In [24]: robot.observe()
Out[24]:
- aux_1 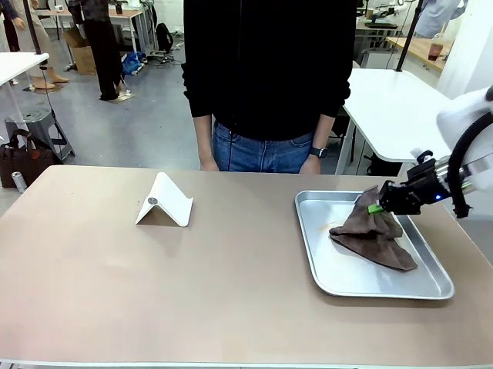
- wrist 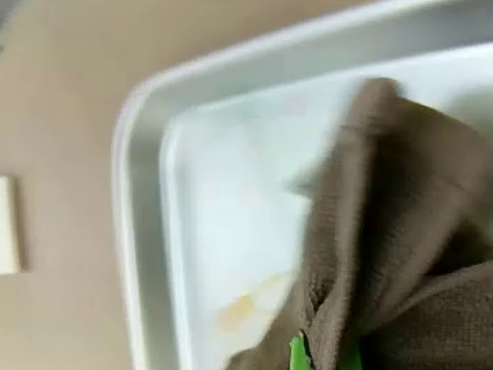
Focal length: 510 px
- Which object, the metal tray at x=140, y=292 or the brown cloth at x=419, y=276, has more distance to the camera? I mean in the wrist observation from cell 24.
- the metal tray
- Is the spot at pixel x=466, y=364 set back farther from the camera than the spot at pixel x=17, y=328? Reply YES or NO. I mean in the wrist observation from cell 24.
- NO
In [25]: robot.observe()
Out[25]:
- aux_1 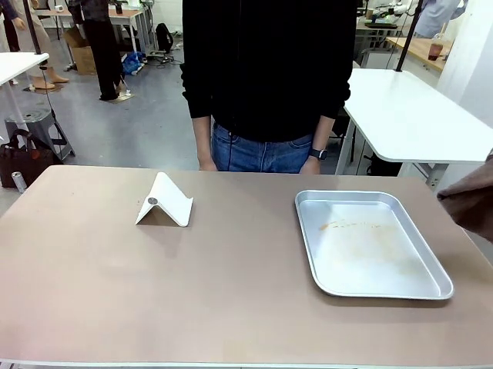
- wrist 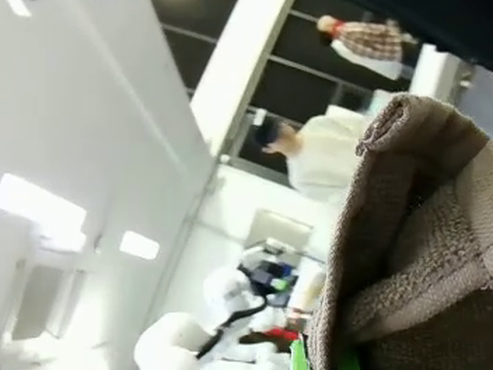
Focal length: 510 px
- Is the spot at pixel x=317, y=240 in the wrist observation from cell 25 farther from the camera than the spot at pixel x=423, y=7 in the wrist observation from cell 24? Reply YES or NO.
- YES
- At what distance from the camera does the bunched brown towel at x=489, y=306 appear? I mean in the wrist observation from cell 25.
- 11.2 cm
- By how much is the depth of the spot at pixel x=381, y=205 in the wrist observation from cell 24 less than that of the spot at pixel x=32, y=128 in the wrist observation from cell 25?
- 233.7 cm
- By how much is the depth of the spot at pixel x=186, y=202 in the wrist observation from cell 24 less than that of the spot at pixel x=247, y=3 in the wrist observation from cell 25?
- 533.5 cm
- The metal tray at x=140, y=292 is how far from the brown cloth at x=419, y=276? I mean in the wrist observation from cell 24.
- 21.3 cm
